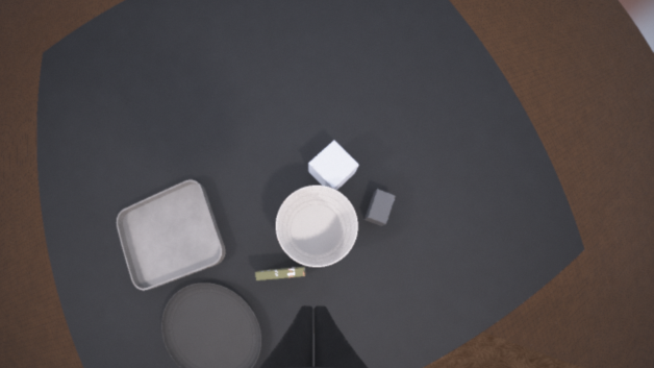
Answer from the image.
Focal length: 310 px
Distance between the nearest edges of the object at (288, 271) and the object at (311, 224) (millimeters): 7
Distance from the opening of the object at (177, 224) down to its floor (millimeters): 15
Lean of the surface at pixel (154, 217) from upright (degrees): 90
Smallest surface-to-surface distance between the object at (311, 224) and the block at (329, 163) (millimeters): 8
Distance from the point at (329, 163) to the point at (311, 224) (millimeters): 87
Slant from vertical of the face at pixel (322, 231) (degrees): 90
